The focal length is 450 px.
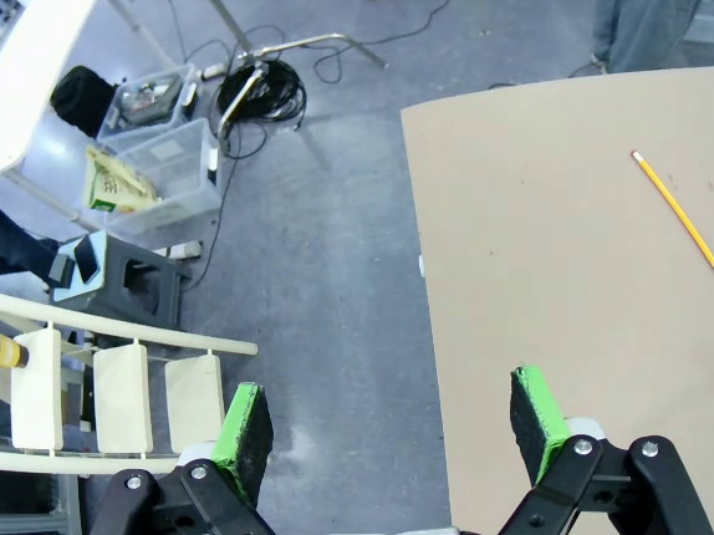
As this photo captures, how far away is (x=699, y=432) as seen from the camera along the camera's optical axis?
35.2cm

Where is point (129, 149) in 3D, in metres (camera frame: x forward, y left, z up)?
(1.809, 1.024, 0.525)

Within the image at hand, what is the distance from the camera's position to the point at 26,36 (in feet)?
4.095

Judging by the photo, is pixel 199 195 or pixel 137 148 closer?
pixel 199 195

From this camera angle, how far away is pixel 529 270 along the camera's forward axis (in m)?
0.464

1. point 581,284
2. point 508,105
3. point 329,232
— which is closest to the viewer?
point 581,284

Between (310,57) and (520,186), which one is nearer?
(520,186)

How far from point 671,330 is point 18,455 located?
1.176 metres

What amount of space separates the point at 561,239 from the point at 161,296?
4.705 feet

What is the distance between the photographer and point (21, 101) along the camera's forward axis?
40.75 inches

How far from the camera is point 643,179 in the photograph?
0.453 m

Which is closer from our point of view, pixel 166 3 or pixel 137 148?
pixel 137 148

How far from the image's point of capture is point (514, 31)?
1622 millimetres

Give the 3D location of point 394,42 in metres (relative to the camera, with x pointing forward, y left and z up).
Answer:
(1.773, -0.159, 0.966)

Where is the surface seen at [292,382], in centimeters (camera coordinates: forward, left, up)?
(142.5, 20.9, -37.3)

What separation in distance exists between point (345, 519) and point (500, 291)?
108.2 centimetres

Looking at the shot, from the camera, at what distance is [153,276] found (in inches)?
65.47

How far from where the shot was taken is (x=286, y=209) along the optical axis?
5.413 feet

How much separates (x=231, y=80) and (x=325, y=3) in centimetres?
62.7

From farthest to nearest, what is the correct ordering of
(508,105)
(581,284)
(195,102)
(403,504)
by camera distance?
(195,102)
(403,504)
(508,105)
(581,284)

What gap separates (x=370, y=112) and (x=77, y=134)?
1.800 m

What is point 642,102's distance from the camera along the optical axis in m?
0.481

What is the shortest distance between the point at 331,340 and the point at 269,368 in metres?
0.239
